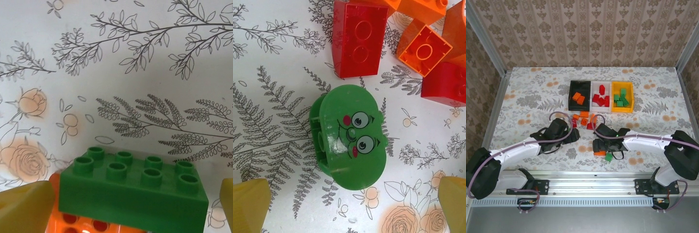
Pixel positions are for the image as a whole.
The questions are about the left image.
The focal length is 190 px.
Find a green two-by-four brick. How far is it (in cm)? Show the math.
Position in the image: (133, 191)
Edges: (60, 174), (208, 204)
Size in the image = √((208 - 60)² + (204 - 174)²) = 151 px
Physical size ≈ 6.3 cm
Depth = focal length · physical size / size in the image = 190 · 6.3 / 151 = 7.9 cm
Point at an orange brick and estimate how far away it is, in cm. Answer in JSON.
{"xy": [77, 223], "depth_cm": 9.6}
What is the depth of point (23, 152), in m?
0.12
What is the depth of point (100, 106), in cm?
10.7
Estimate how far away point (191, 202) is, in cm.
7.6
